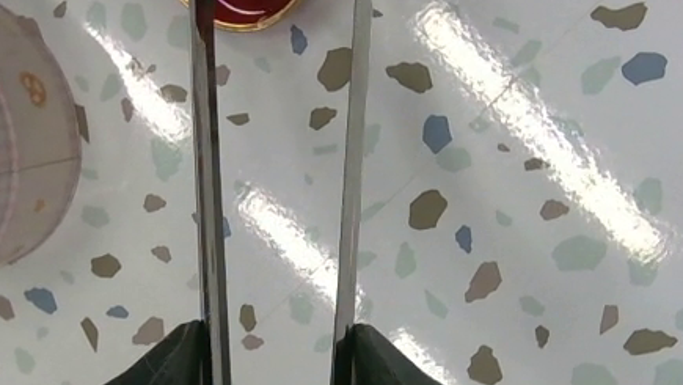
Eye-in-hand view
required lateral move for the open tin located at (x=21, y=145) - left
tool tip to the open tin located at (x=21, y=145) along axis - 11.0 centimeters
